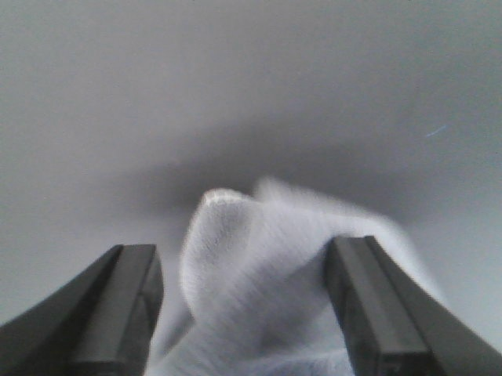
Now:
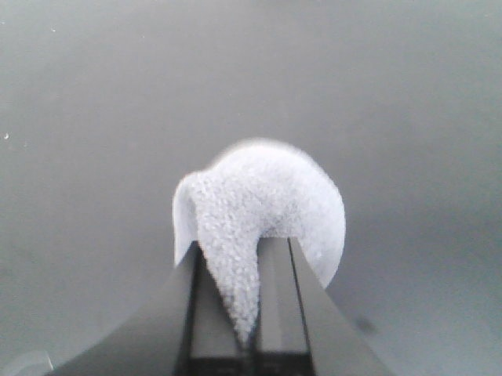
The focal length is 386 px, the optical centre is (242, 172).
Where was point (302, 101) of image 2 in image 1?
out of view
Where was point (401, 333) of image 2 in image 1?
out of view
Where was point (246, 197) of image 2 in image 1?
moved
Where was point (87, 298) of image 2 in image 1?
[21, 305]
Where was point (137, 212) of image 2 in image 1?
[97, 143]
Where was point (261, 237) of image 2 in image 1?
moved
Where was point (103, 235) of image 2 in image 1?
[39, 187]
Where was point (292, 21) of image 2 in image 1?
out of view
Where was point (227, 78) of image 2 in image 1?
out of view
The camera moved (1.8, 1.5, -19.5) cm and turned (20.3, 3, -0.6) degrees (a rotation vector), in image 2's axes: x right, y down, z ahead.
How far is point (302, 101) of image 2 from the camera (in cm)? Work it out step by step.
Match in image 1: out of view, so can't triangulate
Depth ≈ 45.4 cm
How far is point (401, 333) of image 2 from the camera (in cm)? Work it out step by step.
Match in image 1: out of view, so can't triangulate
Depth ≈ 33.5 cm
